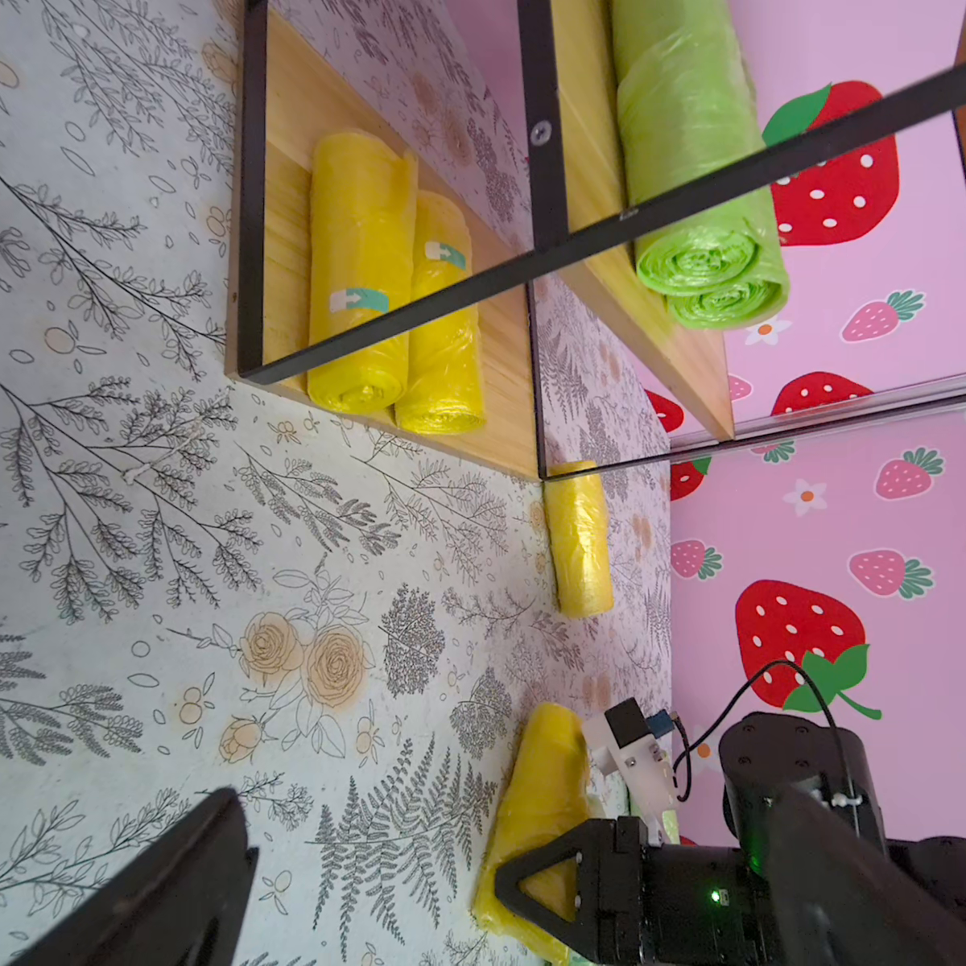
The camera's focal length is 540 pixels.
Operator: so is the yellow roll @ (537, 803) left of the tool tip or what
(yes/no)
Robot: No.
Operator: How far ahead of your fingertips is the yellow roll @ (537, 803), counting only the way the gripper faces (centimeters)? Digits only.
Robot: 17.9
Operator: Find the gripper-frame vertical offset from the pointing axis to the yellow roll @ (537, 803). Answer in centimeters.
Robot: 25.1 down
